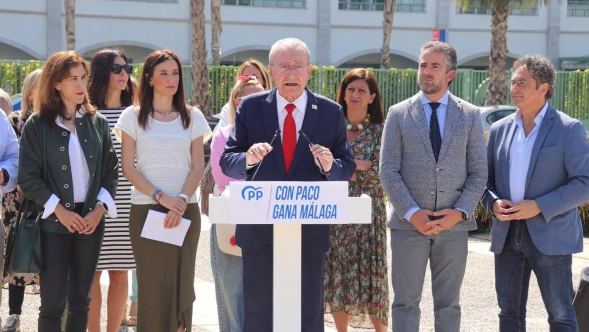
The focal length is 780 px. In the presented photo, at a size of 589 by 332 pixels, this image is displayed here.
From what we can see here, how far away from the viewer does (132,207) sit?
5250 mm

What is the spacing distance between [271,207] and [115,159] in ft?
6.45

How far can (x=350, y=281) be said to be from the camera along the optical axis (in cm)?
578

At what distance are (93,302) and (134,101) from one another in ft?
4.95

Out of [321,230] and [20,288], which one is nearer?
[321,230]

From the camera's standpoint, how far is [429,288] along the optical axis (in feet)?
25.2

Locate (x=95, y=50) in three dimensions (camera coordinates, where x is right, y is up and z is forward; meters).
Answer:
(-9.14, 5.30, 35.78)

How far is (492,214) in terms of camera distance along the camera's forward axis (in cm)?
512

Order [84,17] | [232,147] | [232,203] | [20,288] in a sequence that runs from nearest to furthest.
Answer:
[232,203] → [232,147] → [20,288] → [84,17]

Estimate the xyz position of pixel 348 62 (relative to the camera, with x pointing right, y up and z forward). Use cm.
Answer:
(280, 532, 4009)

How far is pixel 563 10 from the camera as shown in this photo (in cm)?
4025

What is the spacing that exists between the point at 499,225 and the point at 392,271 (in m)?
0.78

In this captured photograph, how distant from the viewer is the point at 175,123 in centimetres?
531

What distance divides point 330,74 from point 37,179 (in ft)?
73.5

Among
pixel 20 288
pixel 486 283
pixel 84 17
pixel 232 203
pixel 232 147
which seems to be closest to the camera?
pixel 232 203

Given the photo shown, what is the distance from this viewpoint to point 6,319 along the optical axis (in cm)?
624

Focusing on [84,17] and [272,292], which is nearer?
[272,292]

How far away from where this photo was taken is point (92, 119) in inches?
206

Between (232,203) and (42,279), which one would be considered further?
(42,279)

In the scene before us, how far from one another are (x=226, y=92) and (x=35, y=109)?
21.4 m

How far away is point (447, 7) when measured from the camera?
38.7 meters

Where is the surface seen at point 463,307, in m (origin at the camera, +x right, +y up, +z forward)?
(1.55, -1.30, 7.14)

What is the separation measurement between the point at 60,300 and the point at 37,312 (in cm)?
201
